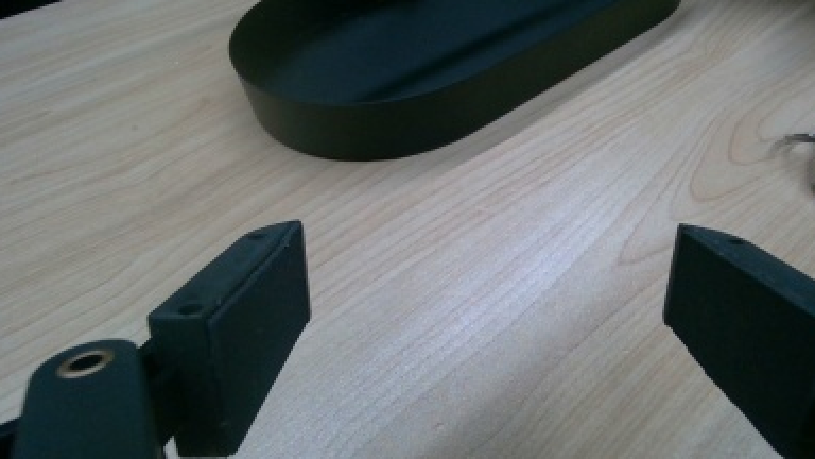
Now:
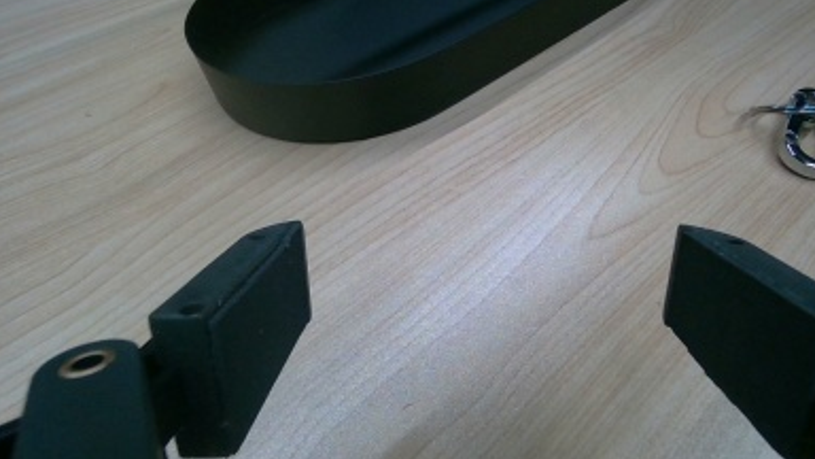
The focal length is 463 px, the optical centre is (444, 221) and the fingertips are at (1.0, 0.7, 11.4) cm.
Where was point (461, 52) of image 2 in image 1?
[494, 75]
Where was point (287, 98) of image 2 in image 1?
[321, 117]
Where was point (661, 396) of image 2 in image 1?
[692, 426]
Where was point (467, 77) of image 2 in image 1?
[500, 99]
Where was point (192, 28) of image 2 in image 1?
[235, 45]
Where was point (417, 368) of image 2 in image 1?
[447, 388]
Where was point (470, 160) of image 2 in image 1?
[501, 181]
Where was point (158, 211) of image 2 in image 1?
[198, 223]
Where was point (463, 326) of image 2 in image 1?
[493, 347]
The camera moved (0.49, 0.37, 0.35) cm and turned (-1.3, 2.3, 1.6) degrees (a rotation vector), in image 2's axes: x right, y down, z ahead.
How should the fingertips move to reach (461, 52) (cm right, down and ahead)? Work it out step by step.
Same point in image 1: (494, 75)
Lens distortion: small
With the camera's turn undone = (494, 75) rotated by (1.3, -2.3, -1.6) degrees = (471, 63)
Shift in y = 63 - 52 = 11 px
Pixels from centre = 63 - 221 = -158 px
Depth = (focal length * move down - pixels from centre * move ahead) / shift = (463 * 0.37 - (-158) * 0.35) / 11 = (171.31 - (-55.3)) / 11 = 226.61 / 11 = 20.6 cm
Right of the camera = (x - centre x) * depth / focal length = (461 - 444) * 20.6 / 463 = 0.8 cm
Down from the camera = (y - centre y) * depth / focal length = (52 - 221) * 20.6 / 463 = -7.5 cm
Offset = (right, down, depth) - fingertips = (0.8, -7.5, 20.6) - (1.0, 0.7, 11.4) = (-0.2, -8.2, 9.2) cm
Would closing now pinch that exact spot? no
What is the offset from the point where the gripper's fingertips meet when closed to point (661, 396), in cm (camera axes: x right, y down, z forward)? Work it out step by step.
Same point in image 1: (692, 426)
Lens distortion: small
With the camera's turn undone = (692, 426) rotated by (1.3, -2.3, -1.6) degrees = (672, 403)
Shift in x = 672 - 661 = 11 px
Pixels from centre = 672 - 444 = 228 px
Depth = (focal length * move right - pixels from centre * move ahead) / shift = (463 * 0.49 - 228 * 0.35) / 11 = (226.87 - 79.8) / 11 = 147.07 / 11 = 13.4 cm
Right of the camera = (x - centre x) * depth / focal length = (661 - 444) * 13.4 / 463 = 6.3 cm
Down from the camera = (y - centre y) * depth / focal length = (396 - 221) * 13.4 / 463 = 5.1 cm
Offset = (right, down, depth) - fingertips = (6.3, 5.1, 13.4) - (1.0, 0.7, 11.4) = (5.3, 4.4, 2.0) cm
Would closing now pinch that exact spot? no
